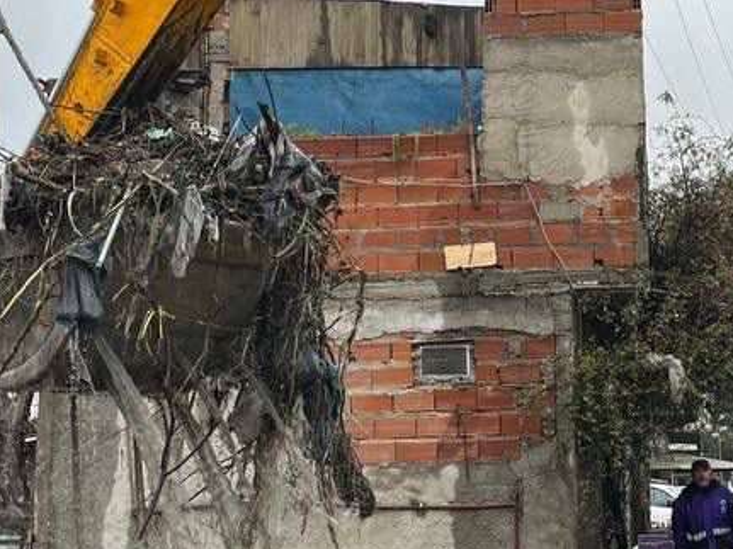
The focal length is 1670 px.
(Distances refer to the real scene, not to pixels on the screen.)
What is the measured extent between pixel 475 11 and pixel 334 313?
39.1 ft

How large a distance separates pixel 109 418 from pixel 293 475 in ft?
10.2

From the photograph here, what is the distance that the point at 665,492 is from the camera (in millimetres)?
35415

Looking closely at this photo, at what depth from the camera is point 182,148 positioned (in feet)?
21.5

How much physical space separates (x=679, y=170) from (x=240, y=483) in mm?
5341

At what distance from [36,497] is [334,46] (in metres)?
12.4

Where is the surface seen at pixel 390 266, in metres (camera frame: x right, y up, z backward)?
(0.15, 0.05, -10.38)

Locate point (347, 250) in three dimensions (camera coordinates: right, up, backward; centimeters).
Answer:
(-11, 15, -1034)

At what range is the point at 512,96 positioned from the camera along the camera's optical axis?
34.6 feet

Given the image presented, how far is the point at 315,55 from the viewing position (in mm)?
21832

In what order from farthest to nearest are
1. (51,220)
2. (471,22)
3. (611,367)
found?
1. (471,22)
2. (611,367)
3. (51,220)

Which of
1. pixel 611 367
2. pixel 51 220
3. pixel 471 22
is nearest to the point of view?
pixel 51 220

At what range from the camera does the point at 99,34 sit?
27.8ft

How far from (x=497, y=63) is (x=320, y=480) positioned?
4.00 meters

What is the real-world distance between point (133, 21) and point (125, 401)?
271cm

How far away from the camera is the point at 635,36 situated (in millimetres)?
10504

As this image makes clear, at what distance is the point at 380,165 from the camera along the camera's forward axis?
10592mm

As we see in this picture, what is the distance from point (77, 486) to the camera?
28.7 feet

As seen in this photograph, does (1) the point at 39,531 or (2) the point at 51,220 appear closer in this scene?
(2) the point at 51,220

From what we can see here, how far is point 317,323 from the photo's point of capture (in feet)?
22.9

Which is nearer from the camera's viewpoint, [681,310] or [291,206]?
[291,206]

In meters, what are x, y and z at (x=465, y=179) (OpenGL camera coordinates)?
(0.62, 0.60, -10.44)

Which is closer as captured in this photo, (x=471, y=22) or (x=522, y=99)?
(x=522, y=99)
